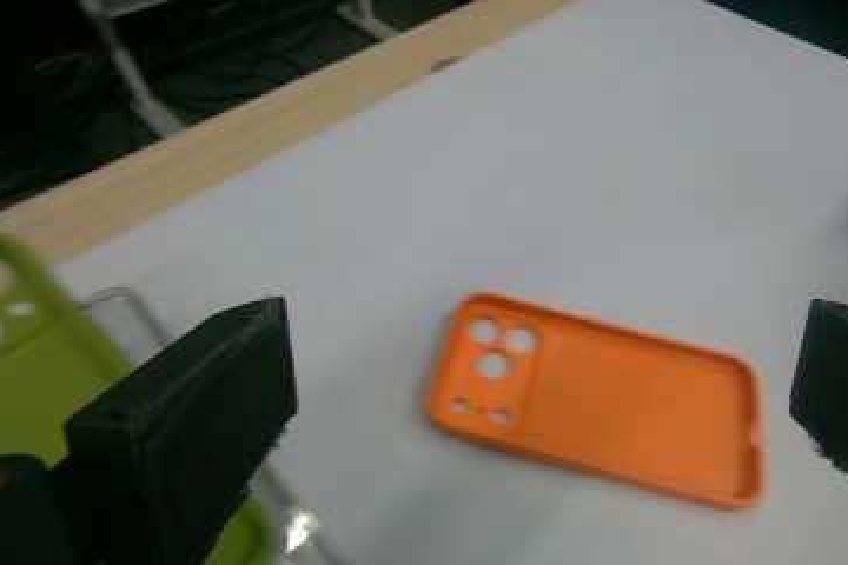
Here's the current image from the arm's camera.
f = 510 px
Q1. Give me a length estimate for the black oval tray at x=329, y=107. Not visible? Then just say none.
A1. none

